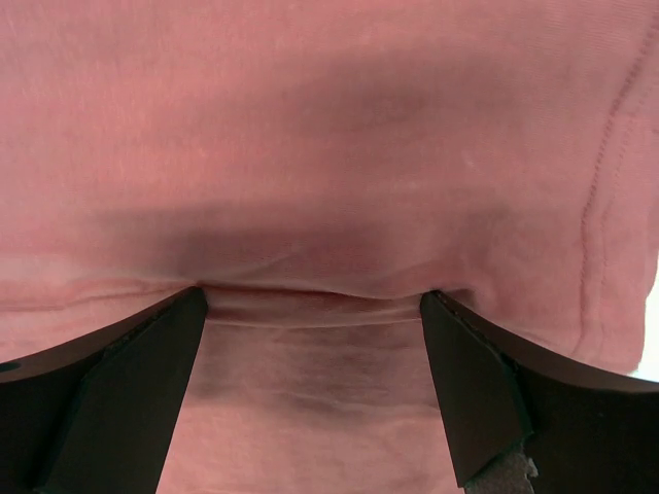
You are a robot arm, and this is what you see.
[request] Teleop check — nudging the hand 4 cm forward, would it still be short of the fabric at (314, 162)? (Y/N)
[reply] N
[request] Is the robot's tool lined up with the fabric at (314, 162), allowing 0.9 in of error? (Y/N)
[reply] N
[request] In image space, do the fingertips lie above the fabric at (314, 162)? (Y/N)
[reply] N
